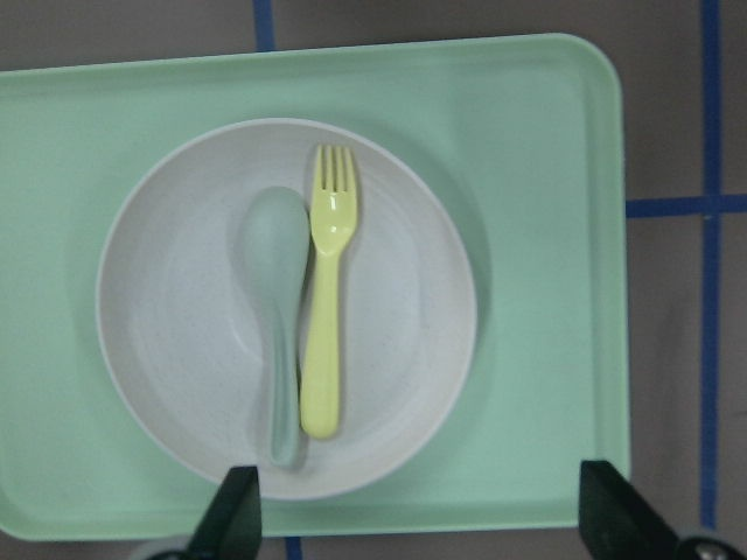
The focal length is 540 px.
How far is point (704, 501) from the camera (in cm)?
31.4
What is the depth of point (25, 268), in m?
0.308
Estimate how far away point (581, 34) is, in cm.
28.6
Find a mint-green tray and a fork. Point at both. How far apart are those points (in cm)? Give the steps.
Mint-green tray: at (507, 123), depth ≈ 29.4 cm
Fork: at (333, 215), depth ≈ 29.2 cm
Difference across the image ≈ 10.7 cm
Depth difference = 29.4 - 29.2 = 0.2 cm
Distance = √(difference across the image² + depth difference²) = √(10.7² + 0.2²) = 10.7 cm
